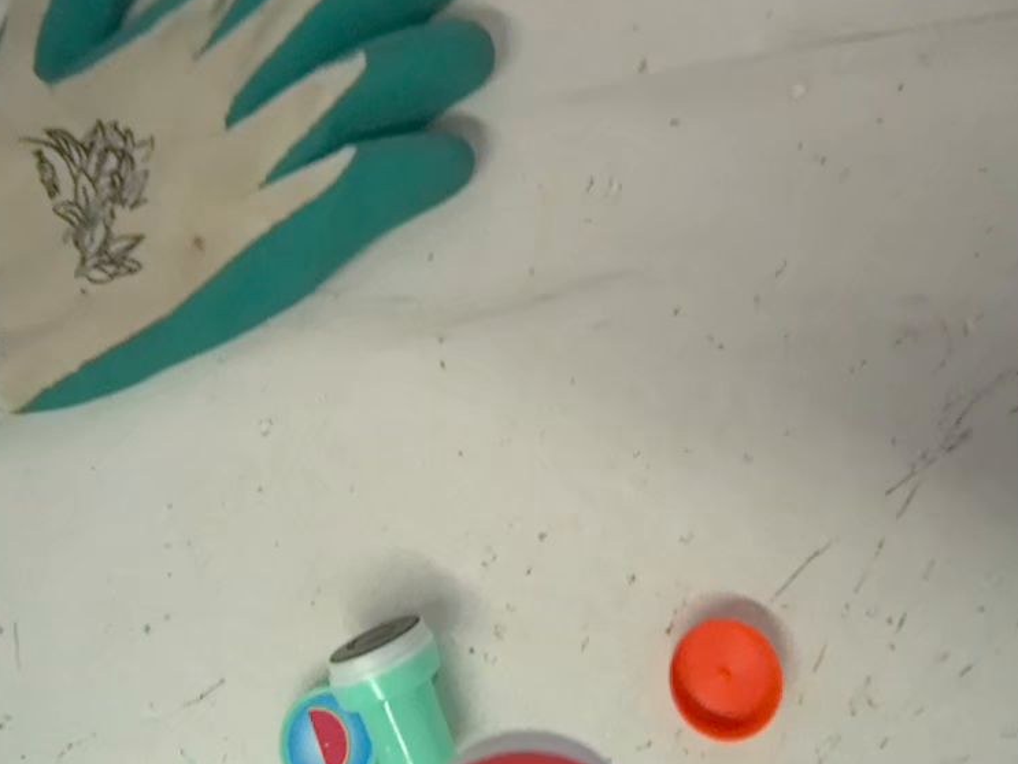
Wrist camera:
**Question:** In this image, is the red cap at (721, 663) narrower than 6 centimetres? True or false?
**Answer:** true

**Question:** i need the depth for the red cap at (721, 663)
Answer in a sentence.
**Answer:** The estimated depth of the red cap at (721, 663) from the camera is 22.5 centimetres.

